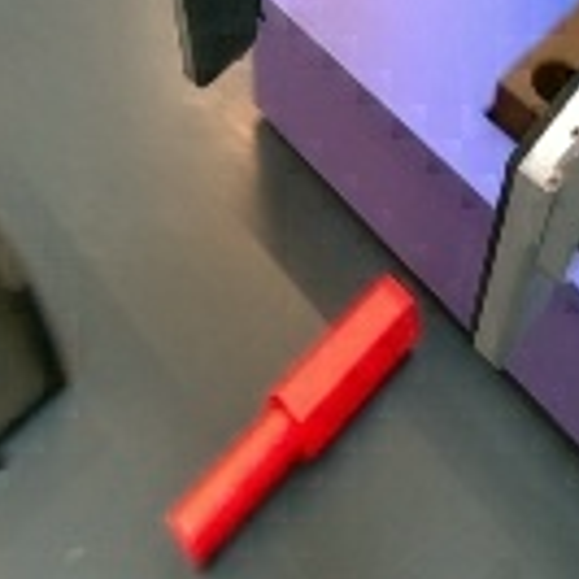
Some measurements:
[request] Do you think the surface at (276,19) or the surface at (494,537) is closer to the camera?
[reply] the surface at (494,537)
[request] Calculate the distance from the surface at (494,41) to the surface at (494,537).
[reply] around 13.4 centimeters
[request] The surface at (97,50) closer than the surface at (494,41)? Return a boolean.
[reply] false
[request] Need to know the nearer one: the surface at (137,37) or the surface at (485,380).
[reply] the surface at (485,380)
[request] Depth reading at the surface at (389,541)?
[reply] around 22.0 centimeters
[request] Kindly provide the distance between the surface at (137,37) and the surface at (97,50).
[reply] around 1.9 centimeters
